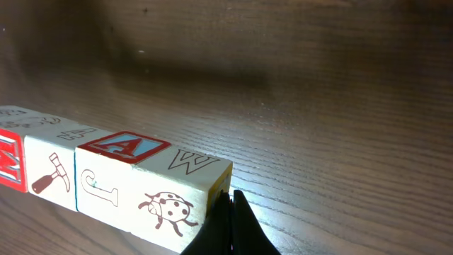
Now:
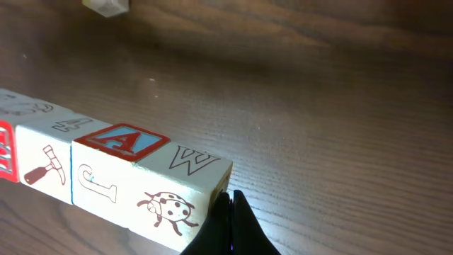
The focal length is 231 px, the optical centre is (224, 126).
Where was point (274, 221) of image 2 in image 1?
[279, 208]
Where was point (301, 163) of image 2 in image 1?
[310, 144]
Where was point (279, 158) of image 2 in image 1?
[285, 138]
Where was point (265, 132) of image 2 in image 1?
[269, 110]
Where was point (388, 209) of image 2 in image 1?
[410, 195]
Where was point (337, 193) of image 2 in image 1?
[351, 178]
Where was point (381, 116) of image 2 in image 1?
[404, 88]
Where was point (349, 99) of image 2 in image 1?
[366, 69]
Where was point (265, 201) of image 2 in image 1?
[268, 186]
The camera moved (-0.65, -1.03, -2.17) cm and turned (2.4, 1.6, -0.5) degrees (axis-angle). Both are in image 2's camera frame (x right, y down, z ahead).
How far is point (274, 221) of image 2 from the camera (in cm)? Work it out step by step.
In image 1: (279, 208)
Lens distortion: small
With the camera's turn undone = (279, 208) rotated by (-2.4, -1.6, 0.5) degrees = (272, 219)
Parallax in x = 272 − 274 = -2 px, too small to triangulate
Estimated depth ≈ 20.5 cm
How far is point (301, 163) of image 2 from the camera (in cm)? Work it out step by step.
In image 1: (310, 144)
Lens distortion: small
With the camera's turn undone = (310, 144) rotated by (-2.4, -1.6, 0.5) degrees = (303, 154)
Parallax in y = 154 − 163 = -9 px, too small to triangulate
Estimated depth ≈ 19.7 cm
